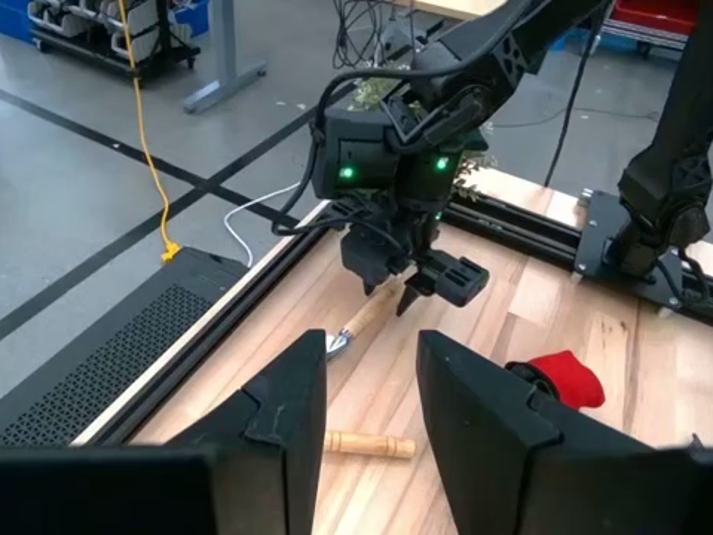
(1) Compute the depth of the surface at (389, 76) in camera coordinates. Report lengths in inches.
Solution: 16.0
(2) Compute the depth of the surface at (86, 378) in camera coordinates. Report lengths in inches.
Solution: 24.5
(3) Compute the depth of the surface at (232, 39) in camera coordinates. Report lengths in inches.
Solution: 105.9
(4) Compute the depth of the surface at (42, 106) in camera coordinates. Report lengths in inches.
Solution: 96.8
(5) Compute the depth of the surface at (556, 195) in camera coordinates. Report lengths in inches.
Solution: 30.1
